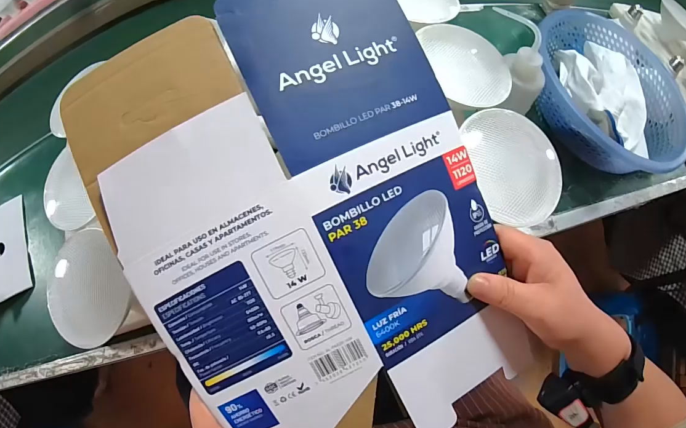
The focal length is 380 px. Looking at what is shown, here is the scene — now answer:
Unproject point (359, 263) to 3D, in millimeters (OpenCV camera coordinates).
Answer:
(10, 31, 234)

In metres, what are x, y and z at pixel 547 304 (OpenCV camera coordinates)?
(0.144, 0.059, 0.233)

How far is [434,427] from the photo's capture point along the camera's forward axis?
0.808ft

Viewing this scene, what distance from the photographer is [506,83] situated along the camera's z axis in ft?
1.232

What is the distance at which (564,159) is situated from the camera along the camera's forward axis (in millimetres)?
463

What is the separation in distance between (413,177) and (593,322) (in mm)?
177

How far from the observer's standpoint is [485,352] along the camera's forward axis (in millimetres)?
261

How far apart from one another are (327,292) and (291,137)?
0.097 m

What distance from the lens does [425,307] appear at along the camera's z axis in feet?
0.815

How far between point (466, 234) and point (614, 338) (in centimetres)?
15.5

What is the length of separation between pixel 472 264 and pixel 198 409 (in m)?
0.218

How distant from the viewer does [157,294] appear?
0.208m

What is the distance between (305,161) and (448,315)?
0.145m

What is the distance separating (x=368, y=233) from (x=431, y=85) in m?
0.113

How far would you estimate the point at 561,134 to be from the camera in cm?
45.8

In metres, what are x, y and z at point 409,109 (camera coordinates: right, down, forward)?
(0.043, -0.070, 0.242)

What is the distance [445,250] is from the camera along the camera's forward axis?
252 millimetres

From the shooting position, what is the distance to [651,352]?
616mm
